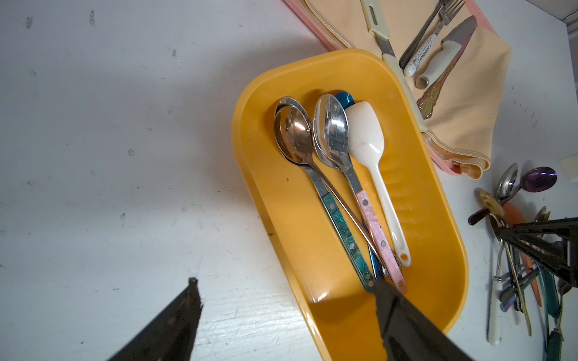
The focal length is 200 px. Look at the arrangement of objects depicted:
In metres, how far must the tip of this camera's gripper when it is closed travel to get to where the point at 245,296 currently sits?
0.113

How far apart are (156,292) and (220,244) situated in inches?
2.31

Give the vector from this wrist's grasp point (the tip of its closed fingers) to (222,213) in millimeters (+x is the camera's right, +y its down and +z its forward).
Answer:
(-59, -18, 92)

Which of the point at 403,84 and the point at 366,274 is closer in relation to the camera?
the point at 366,274

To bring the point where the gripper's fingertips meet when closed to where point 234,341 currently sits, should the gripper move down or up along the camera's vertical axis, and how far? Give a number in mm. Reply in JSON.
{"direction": "down", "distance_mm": 88}

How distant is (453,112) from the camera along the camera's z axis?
288mm

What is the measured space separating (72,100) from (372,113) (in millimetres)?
263

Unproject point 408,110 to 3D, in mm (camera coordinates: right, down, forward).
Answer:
(113, -57, 187)

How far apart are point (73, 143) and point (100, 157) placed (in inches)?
0.79

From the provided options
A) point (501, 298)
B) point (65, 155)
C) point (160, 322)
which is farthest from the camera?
point (501, 298)

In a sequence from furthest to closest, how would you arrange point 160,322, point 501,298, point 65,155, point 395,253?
point 501,298, point 395,253, point 65,155, point 160,322

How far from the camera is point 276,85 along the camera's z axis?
17.2cm

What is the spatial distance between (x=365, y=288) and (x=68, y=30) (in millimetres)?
349

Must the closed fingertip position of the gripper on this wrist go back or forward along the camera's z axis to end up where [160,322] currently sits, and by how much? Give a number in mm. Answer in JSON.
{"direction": "back", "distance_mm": 27}

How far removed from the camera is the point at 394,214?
0.748 ft

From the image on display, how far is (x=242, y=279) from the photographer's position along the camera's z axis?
7.39 inches

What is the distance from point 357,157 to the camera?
22.1 centimetres

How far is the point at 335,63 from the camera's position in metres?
0.178

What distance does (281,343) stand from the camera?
0.194 m

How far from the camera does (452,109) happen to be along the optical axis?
0.949 ft

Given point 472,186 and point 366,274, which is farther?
point 472,186

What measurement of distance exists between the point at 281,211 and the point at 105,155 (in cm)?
15.3

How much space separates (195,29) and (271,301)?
10.07 inches

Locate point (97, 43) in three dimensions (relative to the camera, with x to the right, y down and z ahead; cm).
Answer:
(-15.6, -10.3, 16.7)

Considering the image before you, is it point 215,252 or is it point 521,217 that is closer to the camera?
point 215,252

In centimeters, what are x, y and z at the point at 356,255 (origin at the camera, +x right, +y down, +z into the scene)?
(7.5, 7.9, 21.5)

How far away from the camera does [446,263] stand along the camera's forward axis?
198 mm
